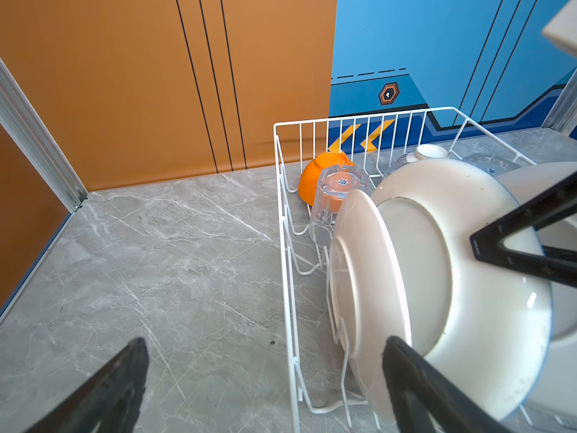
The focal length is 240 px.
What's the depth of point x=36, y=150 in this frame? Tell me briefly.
Estimated at 44.3 cm.
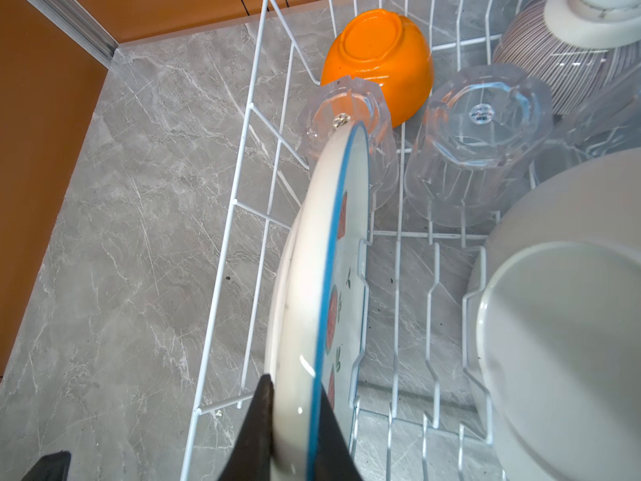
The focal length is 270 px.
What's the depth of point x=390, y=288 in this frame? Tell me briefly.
Estimated at 27.6 cm.
